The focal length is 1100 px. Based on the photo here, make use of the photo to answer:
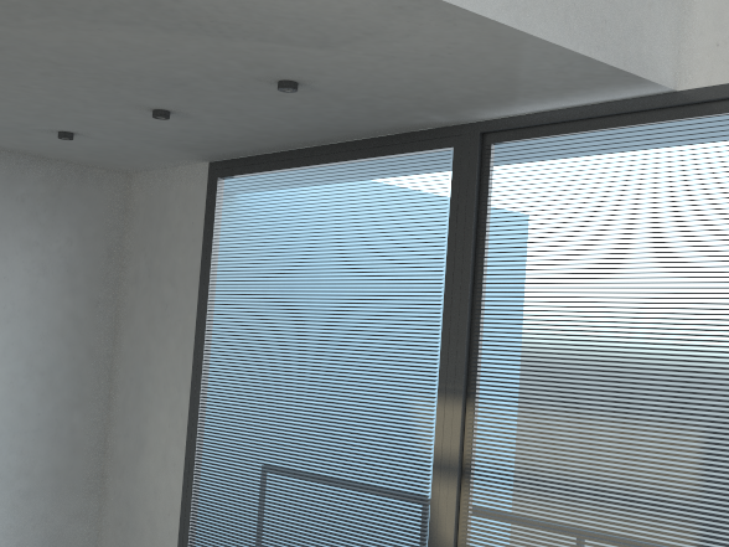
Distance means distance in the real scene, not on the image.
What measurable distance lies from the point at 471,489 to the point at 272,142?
204cm

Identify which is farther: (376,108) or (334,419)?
(334,419)

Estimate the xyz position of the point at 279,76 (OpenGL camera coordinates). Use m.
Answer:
(-0.33, 0.76, -4.22)

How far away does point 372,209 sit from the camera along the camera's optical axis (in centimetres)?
522

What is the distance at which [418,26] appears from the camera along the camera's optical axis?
11.4ft

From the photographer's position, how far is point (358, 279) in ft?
17.1

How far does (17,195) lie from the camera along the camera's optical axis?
6420mm

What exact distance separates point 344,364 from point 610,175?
5.40 feet

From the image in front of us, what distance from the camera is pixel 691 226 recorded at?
13.0 ft

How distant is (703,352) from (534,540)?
40.5 inches

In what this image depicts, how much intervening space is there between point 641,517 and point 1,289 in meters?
3.98

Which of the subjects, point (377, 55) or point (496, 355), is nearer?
point (377, 55)

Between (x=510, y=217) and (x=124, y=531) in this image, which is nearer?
(x=510, y=217)

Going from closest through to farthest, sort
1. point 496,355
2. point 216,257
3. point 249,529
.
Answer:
point 496,355 → point 249,529 → point 216,257

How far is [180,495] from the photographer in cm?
613

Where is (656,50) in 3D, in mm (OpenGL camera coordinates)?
(1042, 798, -3969)

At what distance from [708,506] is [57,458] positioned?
4111 mm

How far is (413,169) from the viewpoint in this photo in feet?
16.6

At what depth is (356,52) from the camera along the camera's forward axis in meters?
3.82

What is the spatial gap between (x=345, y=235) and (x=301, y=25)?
1.88 m

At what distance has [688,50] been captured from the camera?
159 inches

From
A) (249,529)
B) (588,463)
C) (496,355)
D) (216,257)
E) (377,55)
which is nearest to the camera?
(377,55)

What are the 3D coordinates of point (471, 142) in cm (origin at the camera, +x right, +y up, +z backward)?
(46, 57, -478)
